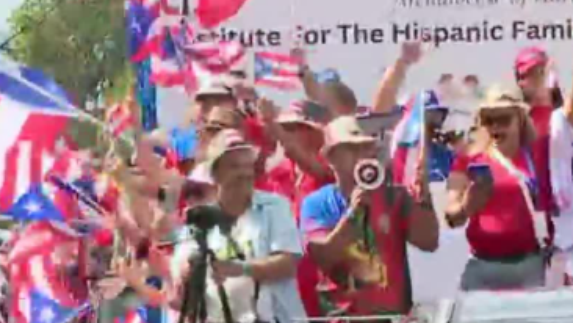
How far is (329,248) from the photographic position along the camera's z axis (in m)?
13.0

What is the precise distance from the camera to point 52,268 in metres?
28.1

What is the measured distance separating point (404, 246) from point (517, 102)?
824 millimetres

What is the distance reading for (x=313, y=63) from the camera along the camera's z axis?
60.4 ft

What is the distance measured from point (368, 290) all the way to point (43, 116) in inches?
124

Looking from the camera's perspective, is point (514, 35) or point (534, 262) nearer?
point (534, 262)

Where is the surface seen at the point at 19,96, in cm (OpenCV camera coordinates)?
(-129, -31, 1569)

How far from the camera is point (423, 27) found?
18682 millimetres

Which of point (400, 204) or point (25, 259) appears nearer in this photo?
point (400, 204)

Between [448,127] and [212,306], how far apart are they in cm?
567

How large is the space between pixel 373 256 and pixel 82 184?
10308mm

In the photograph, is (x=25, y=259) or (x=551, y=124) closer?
(x=551, y=124)

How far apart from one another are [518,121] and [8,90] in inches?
125

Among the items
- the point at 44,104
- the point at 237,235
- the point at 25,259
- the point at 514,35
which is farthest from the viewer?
the point at 25,259

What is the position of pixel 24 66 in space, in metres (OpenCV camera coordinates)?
(-1.35, -0.49, 16.68)

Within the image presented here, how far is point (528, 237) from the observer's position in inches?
520

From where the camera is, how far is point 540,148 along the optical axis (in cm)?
1444

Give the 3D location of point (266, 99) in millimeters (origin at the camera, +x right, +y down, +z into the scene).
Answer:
(-92, -292, 15357)

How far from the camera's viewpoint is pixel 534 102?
14871mm

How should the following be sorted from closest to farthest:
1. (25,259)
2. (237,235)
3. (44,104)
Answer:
1. (237,235)
2. (44,104)
3. (25,259)

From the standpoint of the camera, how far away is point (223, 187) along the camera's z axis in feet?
41.0

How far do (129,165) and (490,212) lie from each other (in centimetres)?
187

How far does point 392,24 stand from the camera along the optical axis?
18.7m
